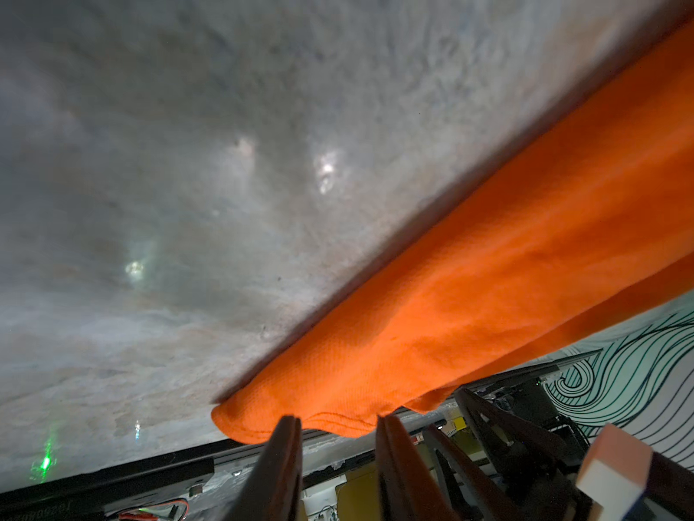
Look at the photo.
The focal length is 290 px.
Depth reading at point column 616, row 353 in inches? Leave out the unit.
24.4

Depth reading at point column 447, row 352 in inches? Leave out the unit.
5.9

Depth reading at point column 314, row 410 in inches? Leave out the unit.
5.0

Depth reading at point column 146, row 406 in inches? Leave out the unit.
4.3

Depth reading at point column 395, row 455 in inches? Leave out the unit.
2.9

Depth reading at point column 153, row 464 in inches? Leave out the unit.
7.0

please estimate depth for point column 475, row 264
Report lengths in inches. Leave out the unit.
3.7

